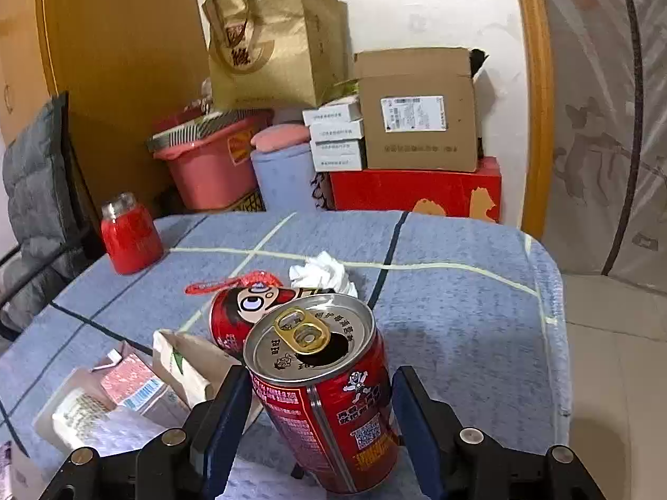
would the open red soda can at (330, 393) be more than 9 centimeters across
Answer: No.
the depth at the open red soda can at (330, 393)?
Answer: ~9.8 centimeters.
